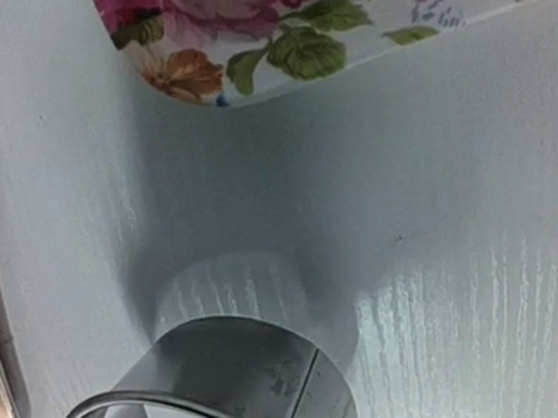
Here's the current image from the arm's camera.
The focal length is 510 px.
Out of the point at column 340, row 31 and the point at column 20, row 84, closest to the camera is the point at column 340, row 31.
Of the point at column 45, row 207 and the point at column 520, row 17, the shallower in depth is the point at column 520, row 17.
Between the point at column 97, row 246 and the point at column 66, row 380, the one more in the foreground is the point at column 97, row 246.
